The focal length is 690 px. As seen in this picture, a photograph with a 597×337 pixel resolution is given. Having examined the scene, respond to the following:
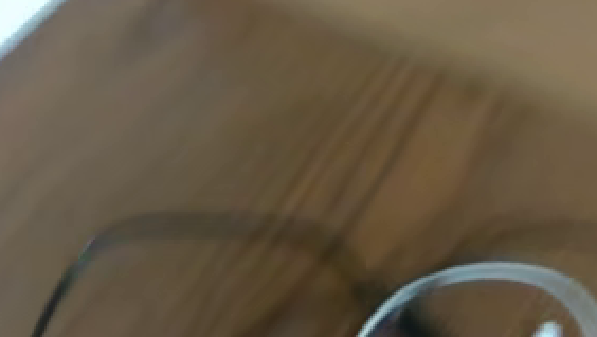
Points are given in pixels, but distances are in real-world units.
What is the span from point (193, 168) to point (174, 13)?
0.141 m

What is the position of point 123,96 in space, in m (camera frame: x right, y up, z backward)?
(-0.111, 0.045, -0.464)

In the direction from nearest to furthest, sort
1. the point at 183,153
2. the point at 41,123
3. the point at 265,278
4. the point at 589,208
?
1. the point at 589,208
2. the point at 265,278
3. the point at 183,153
4. the point at 41,123

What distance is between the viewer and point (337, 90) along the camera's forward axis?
0.416 meters

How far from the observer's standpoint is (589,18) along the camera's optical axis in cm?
31.7

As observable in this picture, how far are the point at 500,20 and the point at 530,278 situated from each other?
135 mm

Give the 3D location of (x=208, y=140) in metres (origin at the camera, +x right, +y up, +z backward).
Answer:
(-0.052, 0.015, -0.419)

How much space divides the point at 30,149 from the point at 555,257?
1.077 feet

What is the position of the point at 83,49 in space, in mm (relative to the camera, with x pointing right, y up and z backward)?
(-147, 80, -503)

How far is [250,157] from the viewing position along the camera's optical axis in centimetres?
40.2

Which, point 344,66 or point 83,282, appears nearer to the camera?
point 83,282

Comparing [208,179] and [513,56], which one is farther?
[208,179]

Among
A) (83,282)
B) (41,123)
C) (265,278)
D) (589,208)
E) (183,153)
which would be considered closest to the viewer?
(589,208)

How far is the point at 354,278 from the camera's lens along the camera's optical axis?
1.105 ft

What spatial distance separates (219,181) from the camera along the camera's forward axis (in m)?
0.399

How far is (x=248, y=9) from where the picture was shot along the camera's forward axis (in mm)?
482

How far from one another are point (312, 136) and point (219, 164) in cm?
5.6

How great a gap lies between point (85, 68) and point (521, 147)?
0.975ft

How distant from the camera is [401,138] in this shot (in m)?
0.381

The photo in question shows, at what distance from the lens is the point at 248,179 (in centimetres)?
39.4

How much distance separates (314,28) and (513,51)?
13.8cm

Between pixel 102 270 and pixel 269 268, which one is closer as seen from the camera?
pixel 269 268

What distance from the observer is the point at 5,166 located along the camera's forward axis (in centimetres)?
45.3
